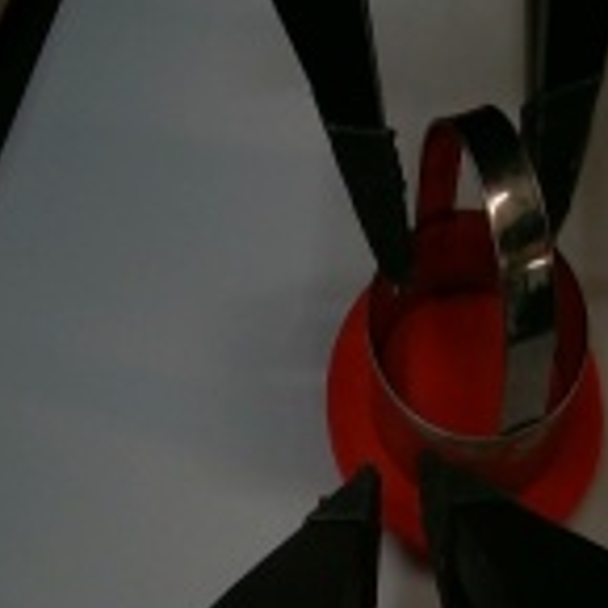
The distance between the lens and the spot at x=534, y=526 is ninety-nine millimetres.
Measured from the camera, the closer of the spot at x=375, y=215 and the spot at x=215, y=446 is the spot at x=375, y=215.
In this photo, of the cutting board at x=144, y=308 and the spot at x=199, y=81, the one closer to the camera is the cutting board at x=144, y=308.
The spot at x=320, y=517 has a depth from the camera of one hundred thirteen millimetres.
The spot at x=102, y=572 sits one hundred seventy-six millimetres from the camera.
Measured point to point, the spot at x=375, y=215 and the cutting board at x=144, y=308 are ninety-four millimetres apart.
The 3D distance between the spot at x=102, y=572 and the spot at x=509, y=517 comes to one hundred sixteen millimetres.
